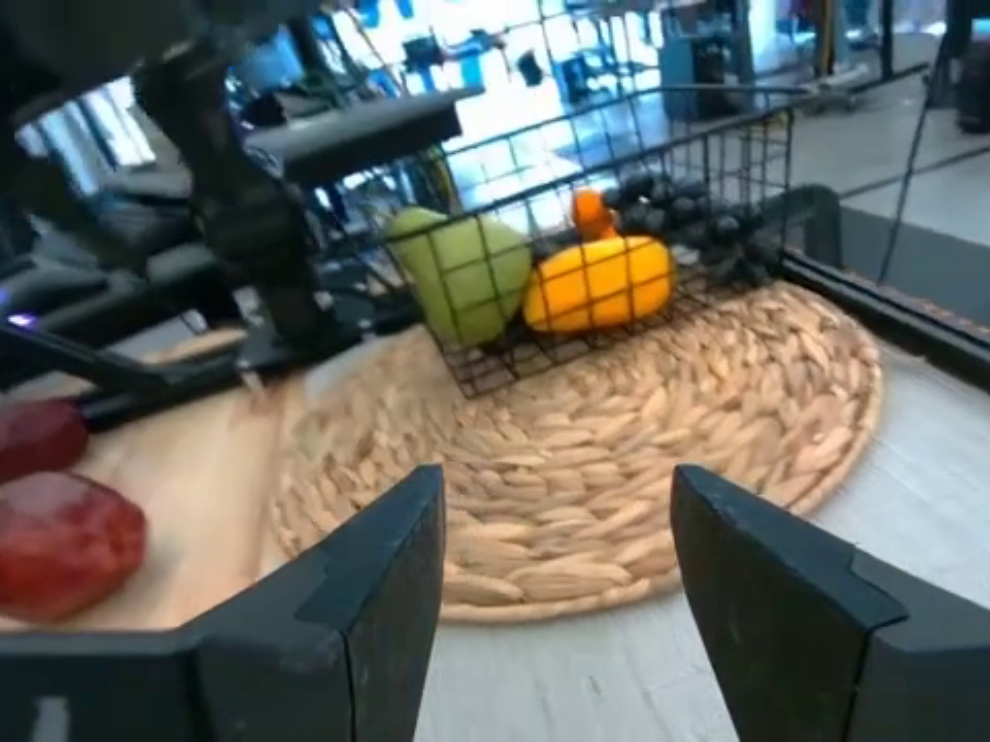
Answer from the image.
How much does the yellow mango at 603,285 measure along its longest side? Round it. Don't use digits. ten centimetres
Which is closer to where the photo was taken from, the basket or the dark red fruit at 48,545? the dark red fruit
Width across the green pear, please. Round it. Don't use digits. seven centimetres
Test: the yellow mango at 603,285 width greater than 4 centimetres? yes
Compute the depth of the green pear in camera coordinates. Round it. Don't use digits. thirty-nine centimetres
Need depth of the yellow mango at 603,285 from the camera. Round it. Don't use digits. forty-three centimetres
